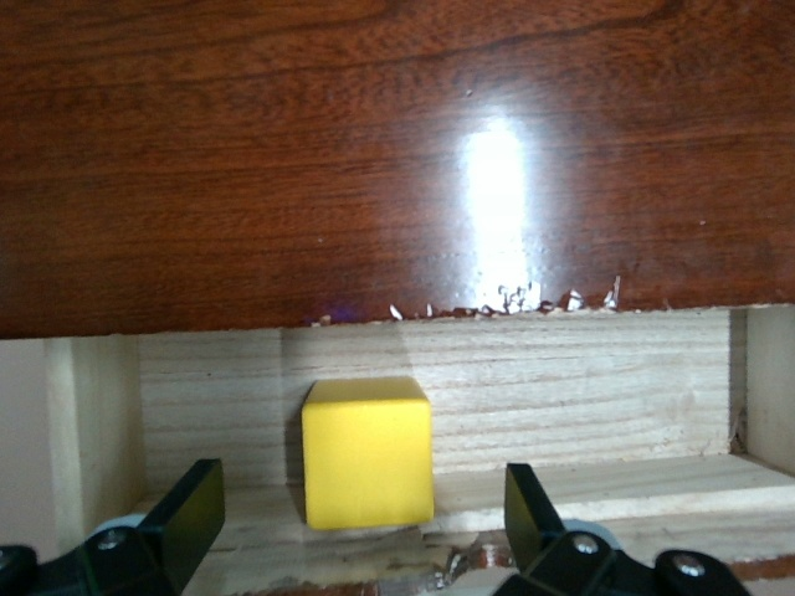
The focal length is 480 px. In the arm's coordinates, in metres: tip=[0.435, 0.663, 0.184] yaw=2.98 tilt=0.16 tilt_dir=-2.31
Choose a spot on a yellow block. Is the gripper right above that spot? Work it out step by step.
Yellow block: at (368, 453)
Spot straight below the gripper: (367, 456)
Gap right in the picture ≈ 0.000 m
Gap up in the picture ≈ 0.001 m
Picture right, in the arm's axes = (cos(yaw), sin(yaw)) = (cos(2.98), sin(2.98)) = (-0.987, 0.161)
Picture up, in the arm's axes = (-sin(yaw), cos(yaw)) = (-0.161, -0.987)
Move = gap right × picture right + gap up × picture up = 0.000 × (-0.987, 0.161) + 0.001 × (-0.161, -0.987) = (0.000, -0.001) m
New position = tip + move = (0.435, 0.663) + (0.000, -0.001) = (0.435, 0.662) m
Length of the move = √(0.000² + (-0.001)²) = 0.001 m
Lined up (within 0.02 m)? 0.001 < 0.02, so yes
